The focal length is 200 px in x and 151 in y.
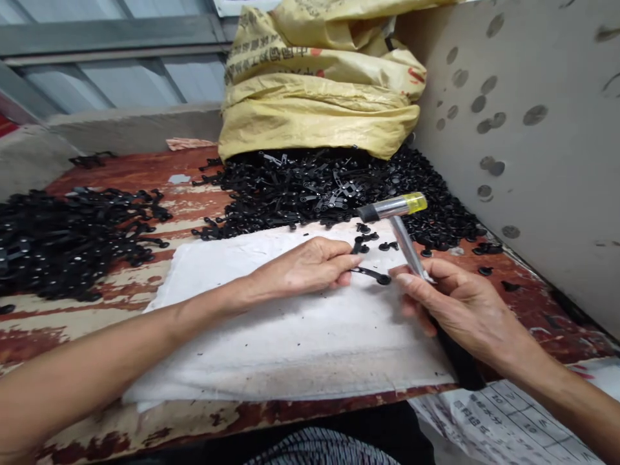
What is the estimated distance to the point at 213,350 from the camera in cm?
22.2

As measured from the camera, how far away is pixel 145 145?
2.151 feet

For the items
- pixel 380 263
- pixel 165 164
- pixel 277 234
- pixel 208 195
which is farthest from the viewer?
pixel 165 164

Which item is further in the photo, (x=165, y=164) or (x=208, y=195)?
(x=165, y=164)

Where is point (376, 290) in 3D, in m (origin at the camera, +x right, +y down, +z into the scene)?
(0.084, 0.097, 0.246)

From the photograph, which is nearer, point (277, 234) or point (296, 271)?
point (296, 271)

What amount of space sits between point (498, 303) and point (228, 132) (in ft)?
1.88

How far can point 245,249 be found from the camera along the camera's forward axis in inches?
12.58

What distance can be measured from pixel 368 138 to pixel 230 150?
0.931 feet

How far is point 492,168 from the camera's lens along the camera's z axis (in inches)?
11.11

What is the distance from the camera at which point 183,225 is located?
0.41 metres

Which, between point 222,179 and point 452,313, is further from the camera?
point 222,179

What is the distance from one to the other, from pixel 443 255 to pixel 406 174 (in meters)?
0.23

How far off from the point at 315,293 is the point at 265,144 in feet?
1.20

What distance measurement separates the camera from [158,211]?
427 millimetres

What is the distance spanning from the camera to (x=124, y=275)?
0.34 metres

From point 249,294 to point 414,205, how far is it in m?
0.17

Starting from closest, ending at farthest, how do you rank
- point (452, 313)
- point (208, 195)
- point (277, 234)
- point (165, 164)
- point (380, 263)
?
point (452, 313) → point (380, 263) → point (277, 234) → point (208, 195) → point (165, 164)

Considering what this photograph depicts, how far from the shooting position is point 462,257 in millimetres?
287

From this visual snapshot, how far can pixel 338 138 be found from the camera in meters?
0.35

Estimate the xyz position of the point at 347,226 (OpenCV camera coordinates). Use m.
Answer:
(0.064, -0.013, 0.329)

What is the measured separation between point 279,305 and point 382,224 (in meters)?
0.22

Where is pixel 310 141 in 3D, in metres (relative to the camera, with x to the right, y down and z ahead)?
(0.002, -0.211, 0.356)
